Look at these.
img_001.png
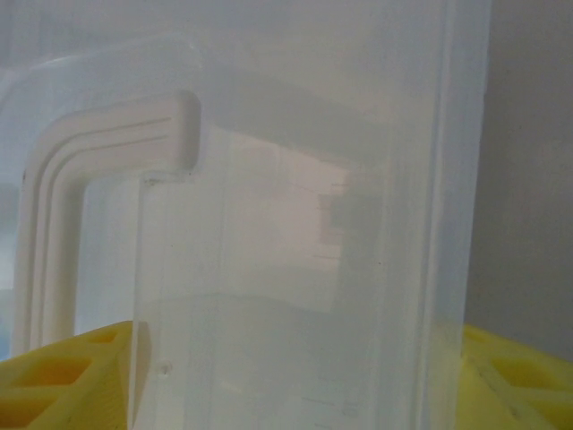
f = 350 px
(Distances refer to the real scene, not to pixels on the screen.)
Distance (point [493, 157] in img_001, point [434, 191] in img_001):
1.1 in.
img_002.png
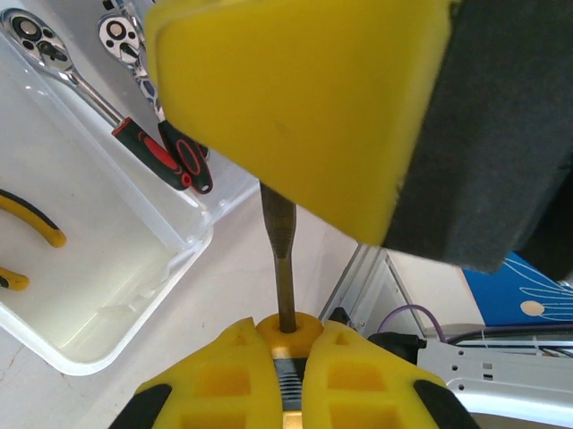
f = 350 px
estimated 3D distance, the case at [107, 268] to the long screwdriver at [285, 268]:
10.2 in.
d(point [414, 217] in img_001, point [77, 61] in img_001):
9.6 in.
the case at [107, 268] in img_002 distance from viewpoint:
11.7 in.
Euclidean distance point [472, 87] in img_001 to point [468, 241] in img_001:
2.8 in.
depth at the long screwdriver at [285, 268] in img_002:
3.5 in.
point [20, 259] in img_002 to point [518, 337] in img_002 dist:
27.9 in.
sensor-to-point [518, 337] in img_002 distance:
23.6 in.
